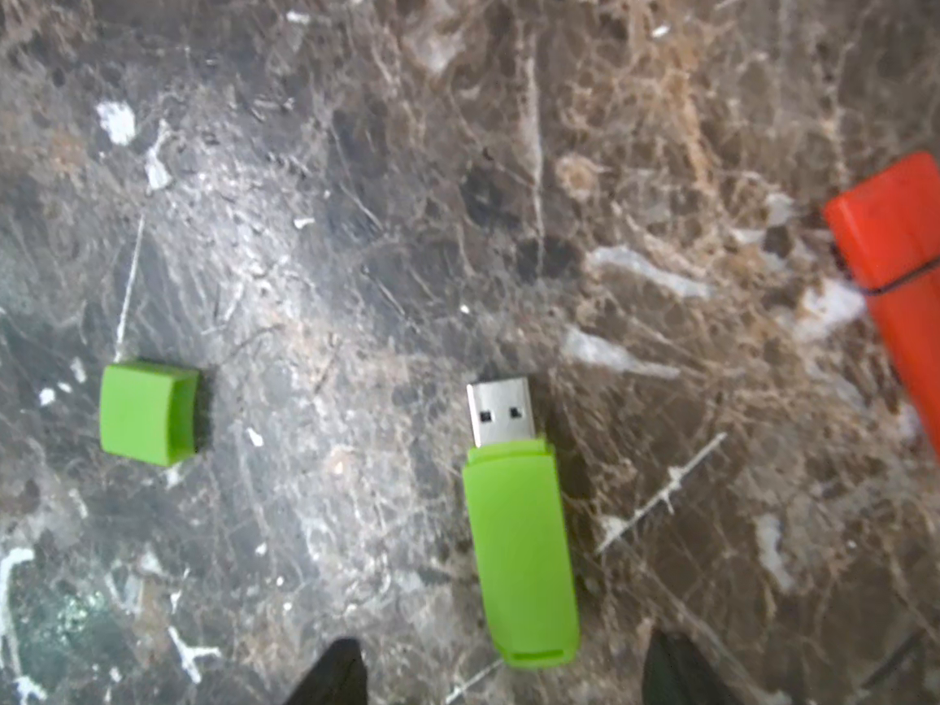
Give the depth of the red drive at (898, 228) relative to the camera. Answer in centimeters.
approximately 9.3 centimeters
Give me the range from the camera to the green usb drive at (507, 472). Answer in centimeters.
approximately 10.6 centimeters
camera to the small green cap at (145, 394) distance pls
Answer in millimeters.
approximately 114 millimeters
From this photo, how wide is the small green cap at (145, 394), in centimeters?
approximately 1.9 centimeters
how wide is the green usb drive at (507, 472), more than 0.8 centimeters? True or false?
true
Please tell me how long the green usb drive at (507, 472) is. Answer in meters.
approximately 0.055 meters
